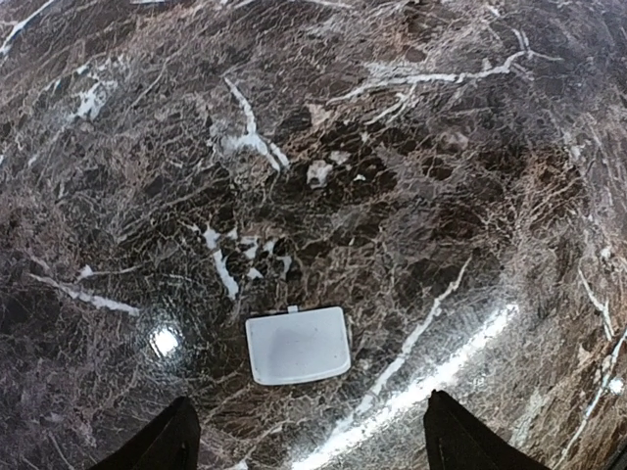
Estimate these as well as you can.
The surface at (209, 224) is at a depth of 6.8 in.
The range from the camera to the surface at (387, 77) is 7.5 in.
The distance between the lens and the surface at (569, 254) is 7.1 in.
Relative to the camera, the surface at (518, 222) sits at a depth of 7.1 in.
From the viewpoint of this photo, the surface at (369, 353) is 6.5 in away.
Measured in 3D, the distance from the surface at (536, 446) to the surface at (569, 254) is 5.3 in.
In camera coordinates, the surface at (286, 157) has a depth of 7.1 in.
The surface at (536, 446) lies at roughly 6.3 in from the camera.
